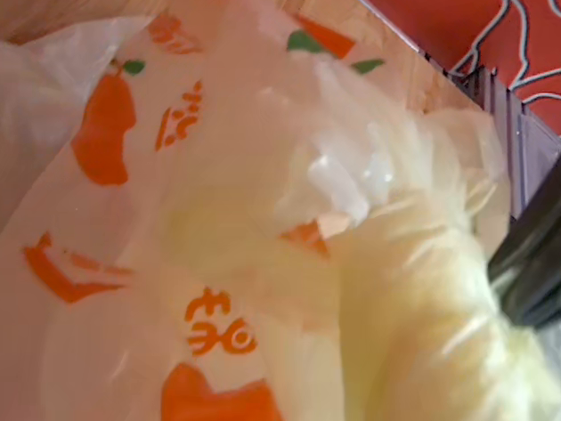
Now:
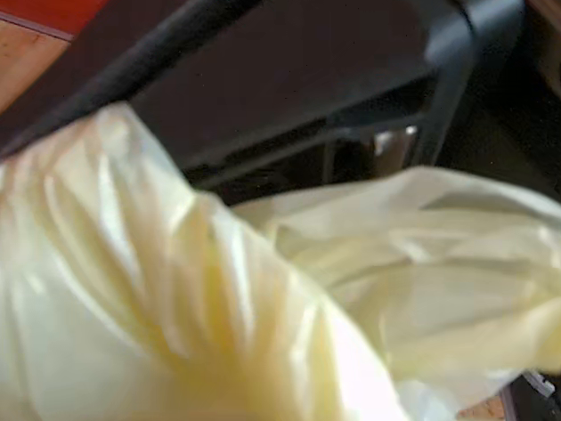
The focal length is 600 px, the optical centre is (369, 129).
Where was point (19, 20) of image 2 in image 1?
out of view
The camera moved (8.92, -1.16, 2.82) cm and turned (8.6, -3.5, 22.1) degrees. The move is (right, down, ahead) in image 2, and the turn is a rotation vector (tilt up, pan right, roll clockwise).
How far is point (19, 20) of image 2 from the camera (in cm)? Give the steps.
Match in image 1: out of view, so can't triangulate
Estimated depth ≈ 63.0 cm
